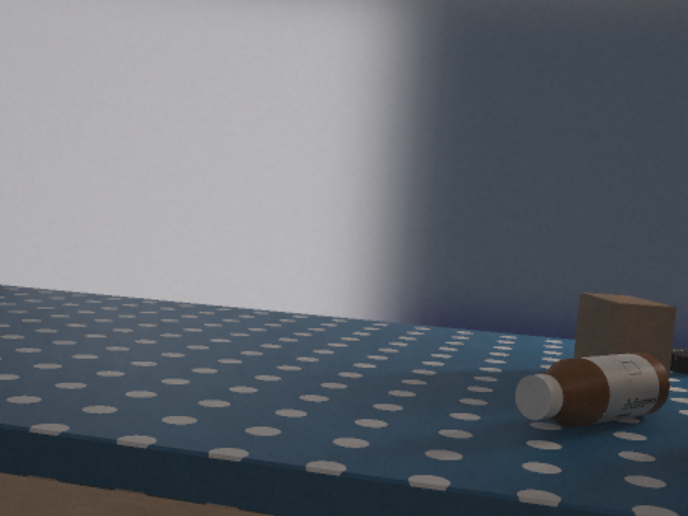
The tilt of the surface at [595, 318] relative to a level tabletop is 90°.
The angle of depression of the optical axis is 2°.
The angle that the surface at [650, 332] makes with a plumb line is 0°.
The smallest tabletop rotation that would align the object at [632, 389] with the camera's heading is 50°.
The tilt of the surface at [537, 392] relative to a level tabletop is 90°.
